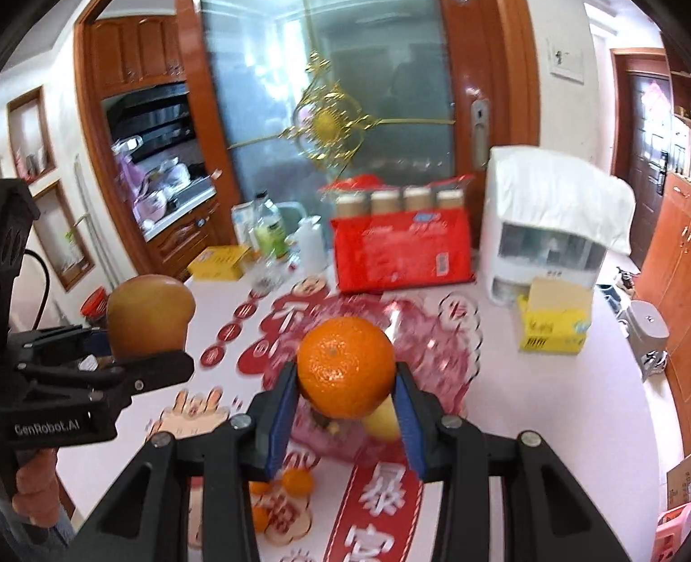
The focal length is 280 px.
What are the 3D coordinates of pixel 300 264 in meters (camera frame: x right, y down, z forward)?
(-0.116, -0.042, 0.702)

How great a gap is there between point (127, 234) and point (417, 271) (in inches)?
52.28

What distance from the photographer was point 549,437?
0.26m

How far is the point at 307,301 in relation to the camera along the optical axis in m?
0.58

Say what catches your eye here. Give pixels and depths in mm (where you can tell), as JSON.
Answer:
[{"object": "orange", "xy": [346, 366], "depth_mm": 97}, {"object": "pink glass fruit bowl", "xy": [434, 343]}]

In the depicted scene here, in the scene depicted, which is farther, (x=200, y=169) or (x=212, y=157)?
(x=200, y=169)

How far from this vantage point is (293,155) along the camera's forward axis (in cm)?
65.6

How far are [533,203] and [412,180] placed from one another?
0.32m

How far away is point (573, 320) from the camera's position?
343mm

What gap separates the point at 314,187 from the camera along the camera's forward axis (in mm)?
698

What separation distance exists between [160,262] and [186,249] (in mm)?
241

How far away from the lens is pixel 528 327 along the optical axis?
0.37 metres

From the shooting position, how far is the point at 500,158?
36.2cm

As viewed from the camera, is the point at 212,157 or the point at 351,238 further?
the point at 212,157

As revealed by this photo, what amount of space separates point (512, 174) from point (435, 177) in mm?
261

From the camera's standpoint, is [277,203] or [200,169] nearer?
[277,203]

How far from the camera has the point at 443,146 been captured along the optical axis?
53.9cm

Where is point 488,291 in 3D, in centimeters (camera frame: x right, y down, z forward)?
(28.0, 1.7, 48.7)
